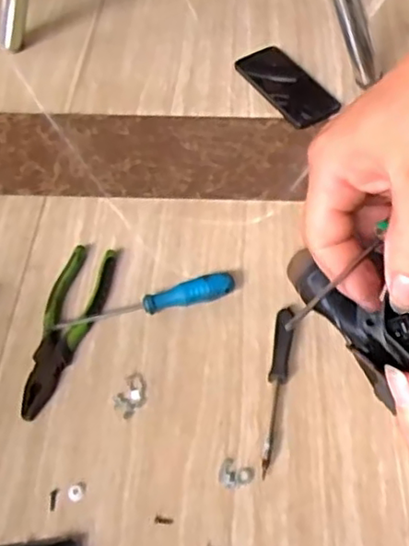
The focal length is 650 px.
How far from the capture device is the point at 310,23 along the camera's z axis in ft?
3.33

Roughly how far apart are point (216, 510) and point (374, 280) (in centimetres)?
37.1

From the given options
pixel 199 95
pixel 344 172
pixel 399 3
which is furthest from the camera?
pixel 399 3

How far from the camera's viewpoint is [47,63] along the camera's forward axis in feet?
3.10

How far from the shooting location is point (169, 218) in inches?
30.93

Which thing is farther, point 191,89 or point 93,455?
point 191,89

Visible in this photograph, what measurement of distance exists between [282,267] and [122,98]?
35.4 cm

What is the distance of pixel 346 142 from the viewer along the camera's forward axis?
0.26m

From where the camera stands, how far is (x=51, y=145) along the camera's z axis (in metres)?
0.87

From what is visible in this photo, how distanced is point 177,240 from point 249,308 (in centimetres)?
12.4

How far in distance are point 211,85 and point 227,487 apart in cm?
55.4

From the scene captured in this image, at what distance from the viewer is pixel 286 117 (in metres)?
0.88

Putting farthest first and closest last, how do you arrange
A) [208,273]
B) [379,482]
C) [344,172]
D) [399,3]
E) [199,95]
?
1. [399,3]
2. [199,95]
3. [208,273]
4. [379,482]
5. [344,172]

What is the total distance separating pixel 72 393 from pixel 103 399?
1.24 inches

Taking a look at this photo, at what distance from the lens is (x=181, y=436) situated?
0.64m

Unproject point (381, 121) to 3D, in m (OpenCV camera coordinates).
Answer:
(0.072, -0.062, 0.255)

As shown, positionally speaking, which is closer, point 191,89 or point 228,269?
point 228,269

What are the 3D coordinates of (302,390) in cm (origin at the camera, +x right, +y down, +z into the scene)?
(9.7, 11.5, 64.7)

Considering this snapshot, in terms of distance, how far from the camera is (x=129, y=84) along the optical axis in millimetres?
919

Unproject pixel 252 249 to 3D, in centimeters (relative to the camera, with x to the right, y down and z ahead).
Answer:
(5.7, -2.9, 75.1)

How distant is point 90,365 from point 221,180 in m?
0.29

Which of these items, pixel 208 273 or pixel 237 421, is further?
pixel 208 273

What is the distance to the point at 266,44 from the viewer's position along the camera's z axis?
0.97 m
